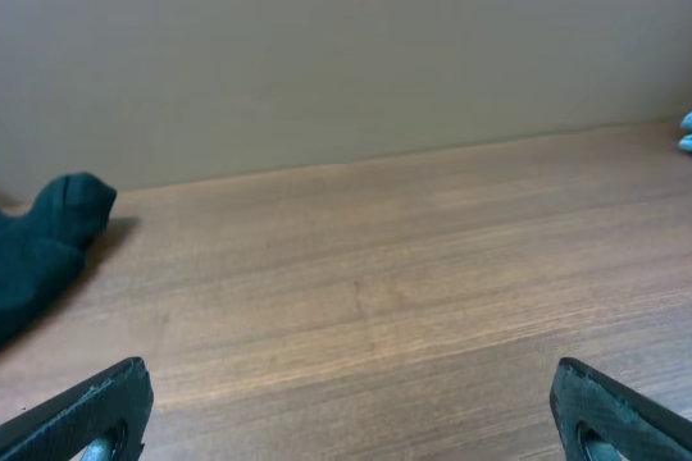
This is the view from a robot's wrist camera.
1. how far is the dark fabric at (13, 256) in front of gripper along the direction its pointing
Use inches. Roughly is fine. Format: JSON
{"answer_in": 10}
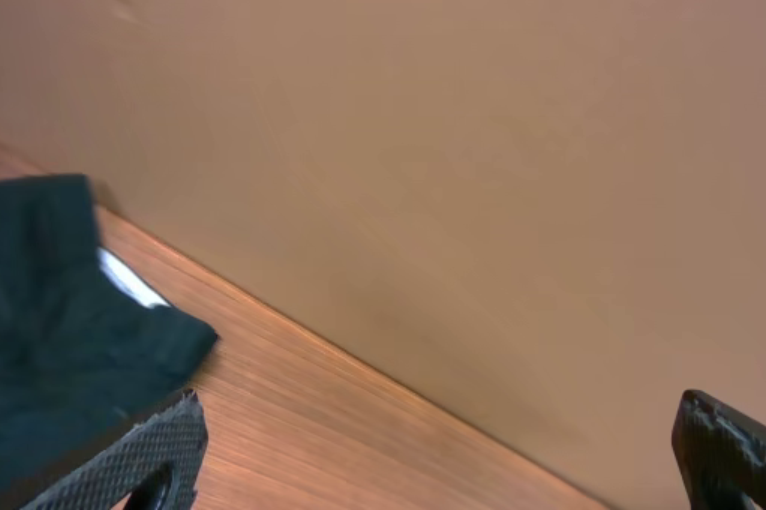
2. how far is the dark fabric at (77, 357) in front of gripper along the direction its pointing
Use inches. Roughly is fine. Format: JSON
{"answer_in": 10}
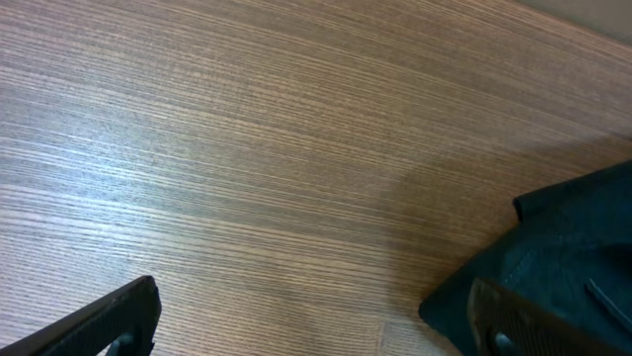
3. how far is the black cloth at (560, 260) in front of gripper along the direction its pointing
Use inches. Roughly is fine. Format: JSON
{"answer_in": 4}
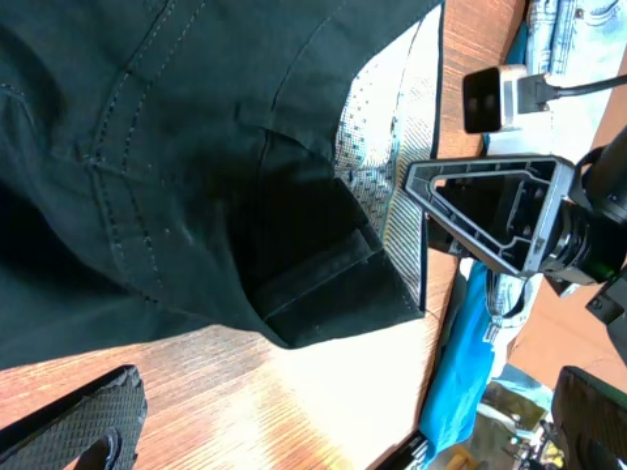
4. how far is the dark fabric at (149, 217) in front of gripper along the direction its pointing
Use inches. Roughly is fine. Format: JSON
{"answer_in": 3}
